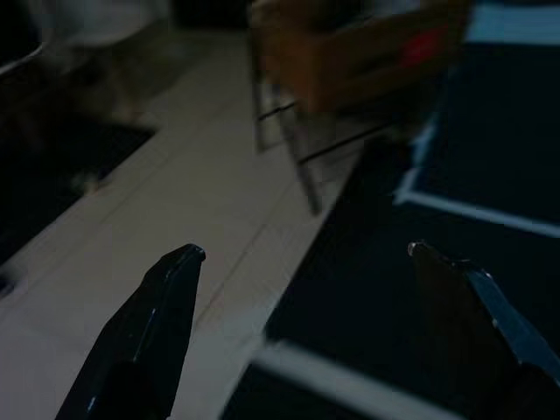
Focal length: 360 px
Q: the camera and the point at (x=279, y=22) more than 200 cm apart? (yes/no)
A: No
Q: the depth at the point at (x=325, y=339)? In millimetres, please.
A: 848 mm
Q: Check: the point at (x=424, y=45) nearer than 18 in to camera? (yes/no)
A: No
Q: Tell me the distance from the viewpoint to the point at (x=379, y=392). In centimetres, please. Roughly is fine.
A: 76 cm
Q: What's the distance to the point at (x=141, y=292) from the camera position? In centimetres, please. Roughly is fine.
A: 8 cm
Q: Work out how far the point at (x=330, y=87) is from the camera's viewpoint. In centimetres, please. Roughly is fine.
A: 83 cm
